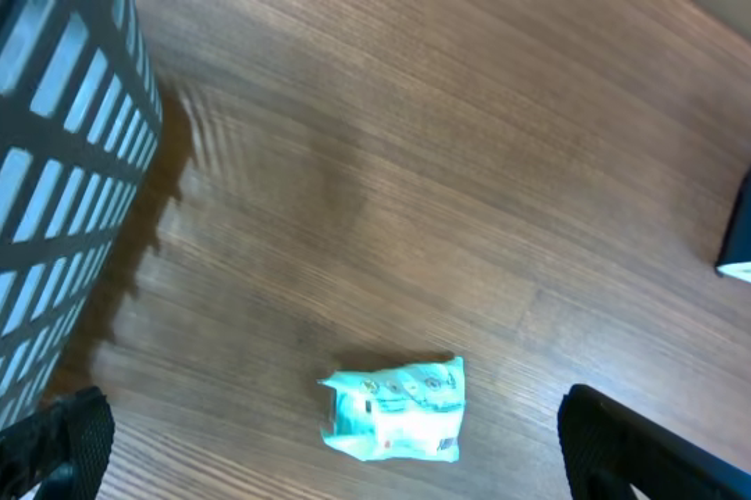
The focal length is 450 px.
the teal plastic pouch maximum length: 4 in
